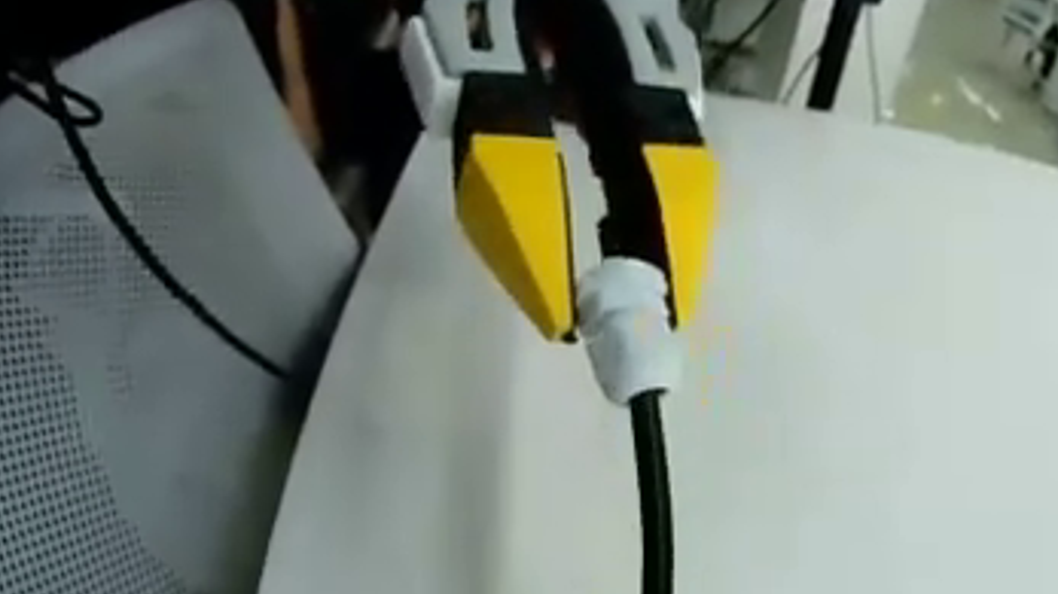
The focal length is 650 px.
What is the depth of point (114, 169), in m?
0.189
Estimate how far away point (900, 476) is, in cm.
27.1
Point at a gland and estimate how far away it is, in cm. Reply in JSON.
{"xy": [632, 312], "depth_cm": 13.6}
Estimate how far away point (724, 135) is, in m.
0.509
